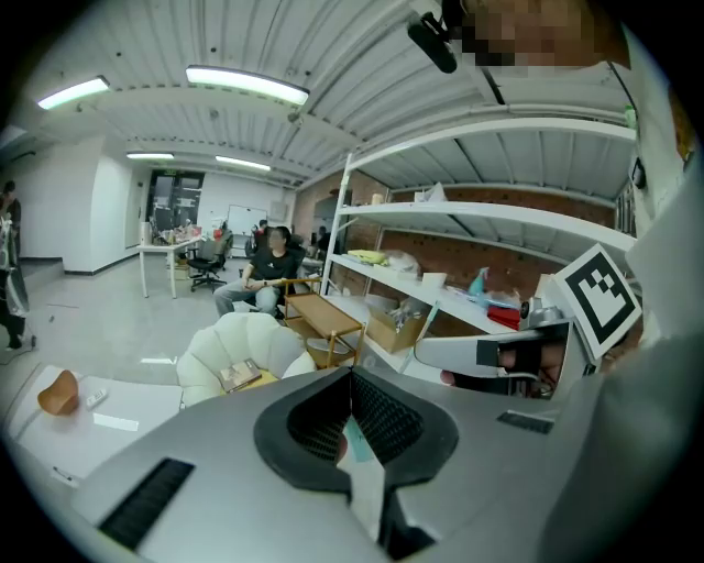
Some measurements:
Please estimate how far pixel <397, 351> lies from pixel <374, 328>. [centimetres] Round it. About 20 cm.
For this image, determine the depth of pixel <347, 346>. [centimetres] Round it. Looks like 116 cm.
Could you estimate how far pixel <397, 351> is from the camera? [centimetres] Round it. 97 cm, roughly.
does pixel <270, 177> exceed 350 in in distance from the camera Nope.
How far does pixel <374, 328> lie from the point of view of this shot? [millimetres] It's roughly 1023 mm from the lens.
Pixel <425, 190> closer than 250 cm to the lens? Yep.
